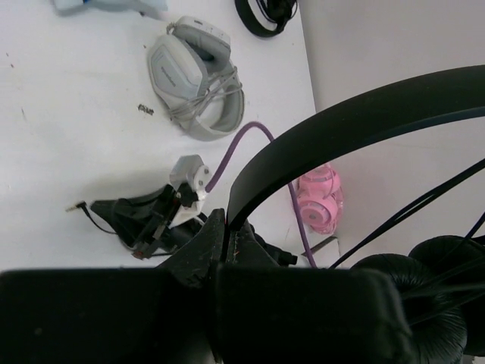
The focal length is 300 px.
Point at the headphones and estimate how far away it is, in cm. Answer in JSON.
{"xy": [192, 71], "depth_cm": 46.5}
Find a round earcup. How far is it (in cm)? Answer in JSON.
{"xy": [438, 337], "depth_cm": 16.2}
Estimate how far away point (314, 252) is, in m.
0.83
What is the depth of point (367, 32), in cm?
76.8
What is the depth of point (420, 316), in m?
0.16
